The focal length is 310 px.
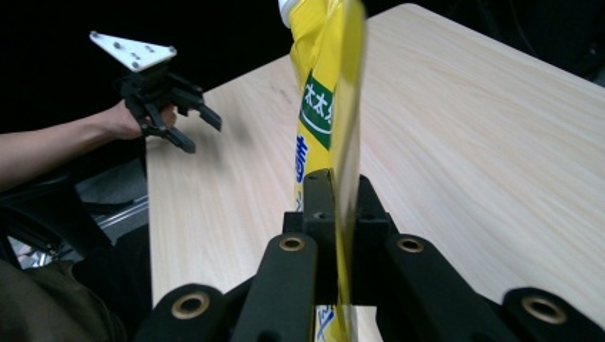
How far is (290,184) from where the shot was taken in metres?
0.41

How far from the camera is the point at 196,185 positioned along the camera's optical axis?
1.494ft

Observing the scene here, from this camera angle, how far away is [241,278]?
13.41 inches

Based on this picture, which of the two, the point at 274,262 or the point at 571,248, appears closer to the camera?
the point at 274,262

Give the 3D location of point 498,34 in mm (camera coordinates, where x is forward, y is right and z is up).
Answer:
(1294, 827, 572)

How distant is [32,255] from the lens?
4.508 feet

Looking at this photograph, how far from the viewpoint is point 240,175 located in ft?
1.46

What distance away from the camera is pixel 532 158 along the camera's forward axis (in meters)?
0.34

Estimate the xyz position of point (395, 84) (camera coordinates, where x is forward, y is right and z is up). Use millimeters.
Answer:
(479, 145, 133)

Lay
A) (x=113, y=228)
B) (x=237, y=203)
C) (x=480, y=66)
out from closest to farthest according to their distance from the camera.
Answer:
(x=237, y=203) → (x=480, y=66) → (x=113, y=228)

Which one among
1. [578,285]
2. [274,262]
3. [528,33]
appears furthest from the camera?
[528,33]

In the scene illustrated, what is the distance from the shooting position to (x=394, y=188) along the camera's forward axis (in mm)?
360

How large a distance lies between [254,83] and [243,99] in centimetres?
4.6

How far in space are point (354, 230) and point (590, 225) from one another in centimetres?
32.1

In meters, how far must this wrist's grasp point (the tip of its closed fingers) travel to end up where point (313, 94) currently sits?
0.04

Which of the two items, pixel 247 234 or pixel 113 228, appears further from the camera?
pixel 113 228

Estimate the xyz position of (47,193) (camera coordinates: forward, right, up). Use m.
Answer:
(0.516, -0.426, -0.038)

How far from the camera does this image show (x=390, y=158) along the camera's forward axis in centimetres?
38.9

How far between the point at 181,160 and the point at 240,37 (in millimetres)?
521

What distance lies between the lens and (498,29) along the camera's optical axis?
1290 millimetres

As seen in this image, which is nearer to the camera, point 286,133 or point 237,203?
point 237,203

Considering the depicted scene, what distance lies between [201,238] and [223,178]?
0.314 ft

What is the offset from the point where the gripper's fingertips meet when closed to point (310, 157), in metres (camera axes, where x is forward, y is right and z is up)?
(0.023, -0.005, 0.012)

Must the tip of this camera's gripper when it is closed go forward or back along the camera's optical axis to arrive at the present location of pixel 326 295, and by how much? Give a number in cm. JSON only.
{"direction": "back", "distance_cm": 2.9}

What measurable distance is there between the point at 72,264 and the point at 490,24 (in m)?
1.60

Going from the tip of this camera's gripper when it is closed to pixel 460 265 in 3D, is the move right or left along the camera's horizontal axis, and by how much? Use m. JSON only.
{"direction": "right", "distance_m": 0.138}
